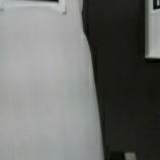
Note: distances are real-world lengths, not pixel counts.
distance from the spot at pixel x=112, y=142 to the spot at pixel x=99, y=64 is roughly 6 centimeters
The spot at pixel x=106, y=121 lies at roughly 20 centimeters from the camera.
The distance between the lens and the spot at pixel x=131, y=29 is 20 centimeters.
The estimated depth of the spot at pixel x=123, y=89 from the camera is 20 centimeters.
From the viewpoint of this photo, the spot at pixel x=99, y=64 is 20 centimeters away.
Measured point to point, the spot at pixel x=123, y=89 and the spot at pixel x=106, y=121 are 3 centimeters apart.
